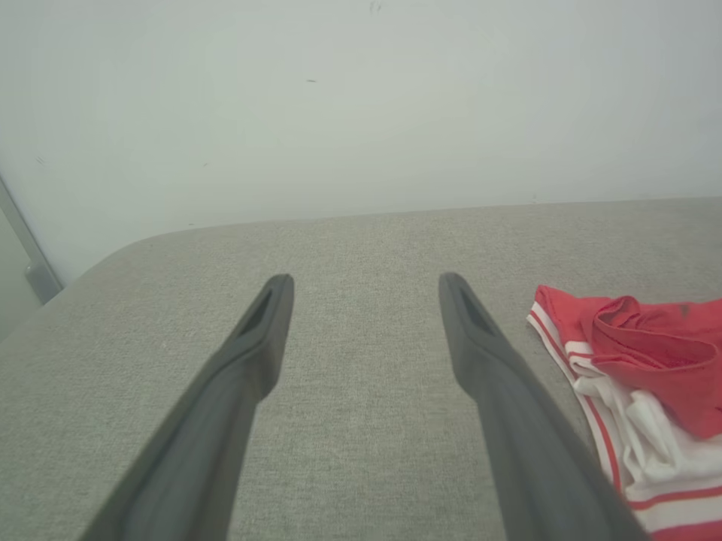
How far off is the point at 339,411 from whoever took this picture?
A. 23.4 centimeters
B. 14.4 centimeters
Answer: A
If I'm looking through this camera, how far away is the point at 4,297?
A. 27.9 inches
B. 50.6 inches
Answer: A
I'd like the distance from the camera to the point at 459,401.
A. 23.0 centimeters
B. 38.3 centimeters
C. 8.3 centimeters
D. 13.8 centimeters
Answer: A
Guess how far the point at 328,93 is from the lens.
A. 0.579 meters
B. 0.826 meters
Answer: A
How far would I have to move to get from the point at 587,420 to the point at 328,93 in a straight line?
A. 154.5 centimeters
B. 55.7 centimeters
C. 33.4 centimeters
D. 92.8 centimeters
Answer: B
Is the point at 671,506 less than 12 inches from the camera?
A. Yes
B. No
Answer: A
